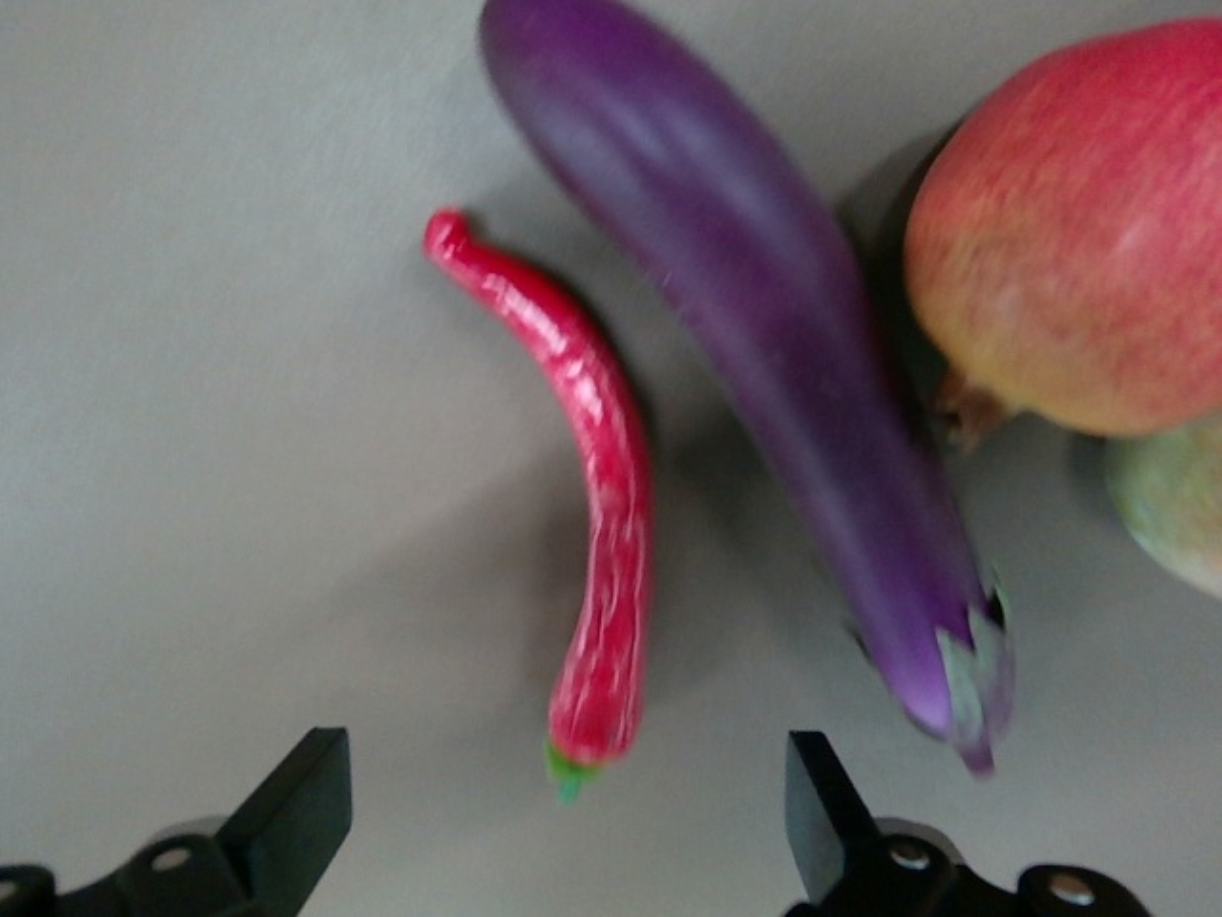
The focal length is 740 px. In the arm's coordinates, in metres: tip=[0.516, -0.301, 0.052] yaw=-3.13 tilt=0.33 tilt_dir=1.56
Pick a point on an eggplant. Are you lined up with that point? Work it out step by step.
Eggplant: at (631, 119)
Where the gripper would land: (579, 634)
Error right in the image ≈ 0.015 m
Error up in the image ≈ 0.127 m
Image right, in the arm's axes = (cos(yaw), sin(yaw)) = (cos(-3.13), sin(-3.13)) = (-1.000, -0.012)
Image up, in the arm's axes = (-sin(yaw), cos(yaw)) = (0.012, -1.000)
Move = error right · image right + error up · image up = 0.015 · (-1.000, -0.012) + 0.127 · (0.012, -1.000) = (-0.013, -0.127) m
Goal = tip + move = (0.516, -0.301) + (-0.013, -0.127) = (0.503, -0.428) m
Distance to move = √((-0.013)² + (-0.127)²) = 0.128 m
Lined up (within 0.02 m)? 0.128 ≥ 0.02, so no
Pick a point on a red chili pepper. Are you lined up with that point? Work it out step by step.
Red chili pepper: at (596, 696)
Where the gripper would land: (579, 634)
Error right in the image ≈ 0.005 m
Error up in the image ≈ -0.019 m
Image right, in the arm's axes = (cos(yaw), sin(yaw)) = (cos(-3.13), sin(-3.13)) = (-1.000, -0.012)
Image up, in the arm's axes = (-sin(yaw), cos(yaw)) = (0.012, -1.000)
Move = error right · image right + error up · image up = 0.005 · (-1.000, -0.012) + (-0.019) · (0.012, -1.000) = (-0.005, 0.019) m
Goal = tip + move = (0.516, -0.301) + (-0.005, 0.019) = (0.511, -0.282) m
Distance to move = √((-0.005)² + 0.019²) = 0.01965 m
Lined up (within 0.02 m)? 0.01965 < 0.02, so yes
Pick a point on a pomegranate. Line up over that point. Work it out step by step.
Pomegranate: at (1062, 237)
Where the gripper would land: (579, 634)
Error right in the image ≈ 0.092 m
Error up in the image ≈ 0.106 m
Image right, in the arm's axes = (cos(yaw), sin(yaw)) = (cos(-3.13), sin(-3.13)) = (-1.000, -0.012)
Image up, in the arm's axes = (-sin(yaw), cos(yaw)) = (0.012, -1.000)
Move = error right · image right + error up · image up = 0.092 · (-1.000, -0.012) + 0.106 · (0.012, -1.000) = (-0.091, -0.107) m
Goal = tip + move = (0.516, -0.301) + (-0.091, -0.107) = (0.425, -0.408) m
Distance to move = √((-0.091)² + (-0.107)²) = 0.140 m
Lined up before the move (within 0.02 m)? 0.140 ≥ 0.02, so no
